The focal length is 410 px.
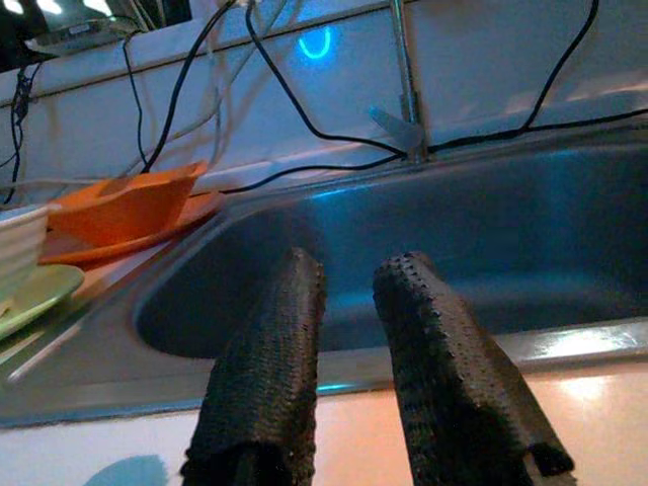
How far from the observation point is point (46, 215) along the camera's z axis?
283 millimetres

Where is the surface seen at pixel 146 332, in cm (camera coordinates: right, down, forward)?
(-11.0, 6.0, 24.8)

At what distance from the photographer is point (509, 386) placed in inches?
2.38

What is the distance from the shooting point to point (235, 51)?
53.2 cm

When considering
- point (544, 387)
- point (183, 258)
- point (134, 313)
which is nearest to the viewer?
point (544, 387)

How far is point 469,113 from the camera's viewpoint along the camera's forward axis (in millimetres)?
539

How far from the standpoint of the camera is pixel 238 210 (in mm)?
493

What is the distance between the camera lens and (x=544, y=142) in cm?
47.5

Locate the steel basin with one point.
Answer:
(487, 252)

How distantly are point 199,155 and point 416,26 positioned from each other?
1.127 ft

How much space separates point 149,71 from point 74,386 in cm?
49.6

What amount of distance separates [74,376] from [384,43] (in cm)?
48.7

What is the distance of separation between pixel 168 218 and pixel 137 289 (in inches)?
5.33

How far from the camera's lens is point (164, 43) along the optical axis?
53.1 centimetres

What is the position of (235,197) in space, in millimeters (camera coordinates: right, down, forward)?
(-118, -52, 540)

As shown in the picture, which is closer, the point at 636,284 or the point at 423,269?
the point at 423,269

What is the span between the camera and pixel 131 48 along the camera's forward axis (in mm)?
538

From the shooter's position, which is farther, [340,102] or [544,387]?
[340,102]
